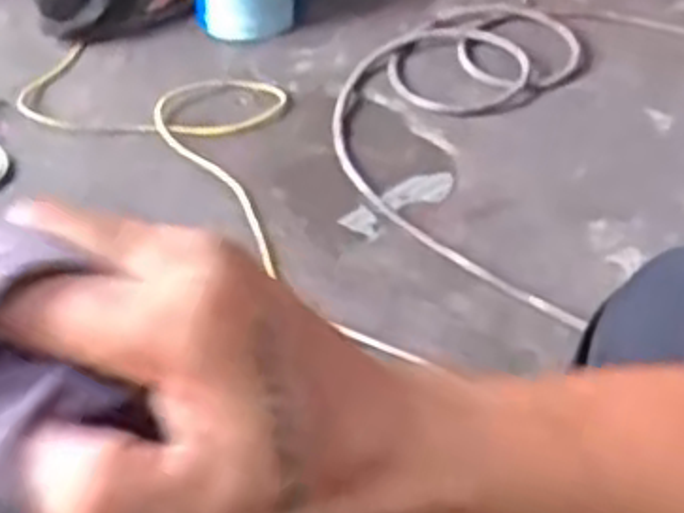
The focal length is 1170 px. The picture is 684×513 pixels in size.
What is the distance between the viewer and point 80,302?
29.8cm

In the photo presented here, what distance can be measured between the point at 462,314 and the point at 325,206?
252 millimetres

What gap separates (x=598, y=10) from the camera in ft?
5.503

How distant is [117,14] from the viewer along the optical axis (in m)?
1.649

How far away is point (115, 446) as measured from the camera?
29.1 centimetres

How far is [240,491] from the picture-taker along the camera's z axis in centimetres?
29.8

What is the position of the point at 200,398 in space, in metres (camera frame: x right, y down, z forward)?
(-0.036, 0.036, 0.297)

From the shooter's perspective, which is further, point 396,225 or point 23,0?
point 23,0

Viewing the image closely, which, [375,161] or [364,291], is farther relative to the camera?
[375,161]

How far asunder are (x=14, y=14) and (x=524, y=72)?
77.6cm

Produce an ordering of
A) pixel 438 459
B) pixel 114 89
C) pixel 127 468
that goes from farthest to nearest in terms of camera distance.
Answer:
pixel 114 89
pixel 438 459
pixel 127 468

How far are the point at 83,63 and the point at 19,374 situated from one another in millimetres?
1375

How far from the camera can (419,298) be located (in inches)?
50.13

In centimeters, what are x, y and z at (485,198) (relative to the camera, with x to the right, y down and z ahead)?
(16.9, -6.8, 138.3)

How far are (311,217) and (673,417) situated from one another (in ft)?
3.497

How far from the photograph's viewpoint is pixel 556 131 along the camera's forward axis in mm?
1462

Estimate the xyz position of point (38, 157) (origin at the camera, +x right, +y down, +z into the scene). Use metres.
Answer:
(-0.394, -0.128, 1.500)

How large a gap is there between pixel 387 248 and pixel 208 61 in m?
0.534

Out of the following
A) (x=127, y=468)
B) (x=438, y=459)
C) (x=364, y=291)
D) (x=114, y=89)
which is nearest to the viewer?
(x=127, y=468)

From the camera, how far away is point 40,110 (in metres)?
1.587

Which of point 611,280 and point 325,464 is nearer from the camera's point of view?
point 325,464

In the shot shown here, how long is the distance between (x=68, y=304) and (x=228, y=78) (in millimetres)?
1394

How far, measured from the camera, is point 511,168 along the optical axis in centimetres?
141.0
